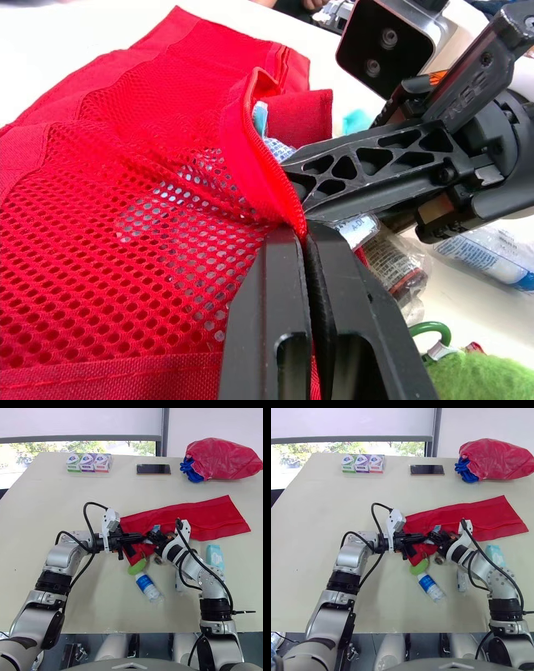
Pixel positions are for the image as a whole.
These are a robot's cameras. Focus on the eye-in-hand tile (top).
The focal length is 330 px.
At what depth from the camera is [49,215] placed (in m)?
0.123

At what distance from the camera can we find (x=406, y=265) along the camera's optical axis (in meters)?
0.138

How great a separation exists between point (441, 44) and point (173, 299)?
130mm

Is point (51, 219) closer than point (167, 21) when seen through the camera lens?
Yes

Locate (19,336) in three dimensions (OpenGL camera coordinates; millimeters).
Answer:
(-70, -38, -90)

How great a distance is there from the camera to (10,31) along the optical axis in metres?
0.281

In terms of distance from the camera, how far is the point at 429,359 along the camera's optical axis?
13.6 centimetres

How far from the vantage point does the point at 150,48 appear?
0.323 m

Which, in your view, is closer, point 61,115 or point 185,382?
point 185,382

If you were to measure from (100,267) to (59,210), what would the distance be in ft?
0.117

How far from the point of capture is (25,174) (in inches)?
5.49

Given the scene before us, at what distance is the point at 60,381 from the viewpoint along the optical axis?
3.24 inches

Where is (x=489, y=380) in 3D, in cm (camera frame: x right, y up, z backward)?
(8.3, -6.8, -12.3)

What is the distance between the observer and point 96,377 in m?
0.083

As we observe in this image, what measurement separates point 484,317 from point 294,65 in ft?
0.990
